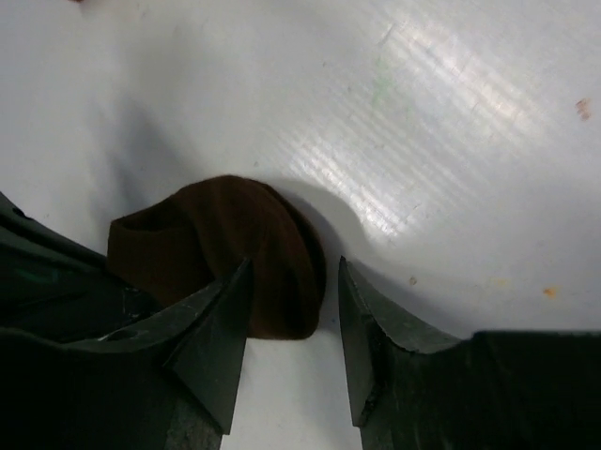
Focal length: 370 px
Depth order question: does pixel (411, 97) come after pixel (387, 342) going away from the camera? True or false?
true
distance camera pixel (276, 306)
approximately 156 millimetres
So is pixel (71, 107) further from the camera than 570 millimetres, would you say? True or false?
false
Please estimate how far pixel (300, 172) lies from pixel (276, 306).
approximately 58 millimetres
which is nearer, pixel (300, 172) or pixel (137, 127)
pixel (300, 172)
